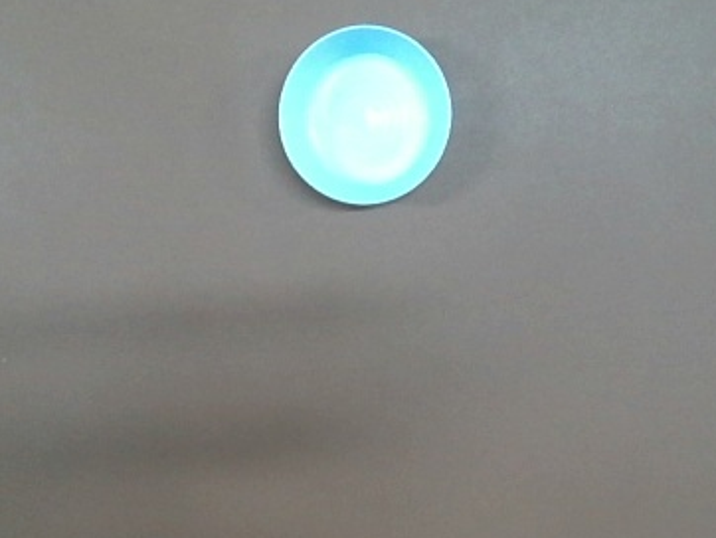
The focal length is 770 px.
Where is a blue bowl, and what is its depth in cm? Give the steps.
Pixel: (364, 99)
Edges: (364, 26), (364, 204)
Span in pixels = 204 - 26 = 178 px
Real span ≈ 12.4 cm
Distance from the camera = focal length * real span / span in pixels = 770 * 12.4 / 178 = 53.6 cm
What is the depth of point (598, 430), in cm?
60.4
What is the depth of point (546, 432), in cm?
60.8
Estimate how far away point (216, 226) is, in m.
0.596
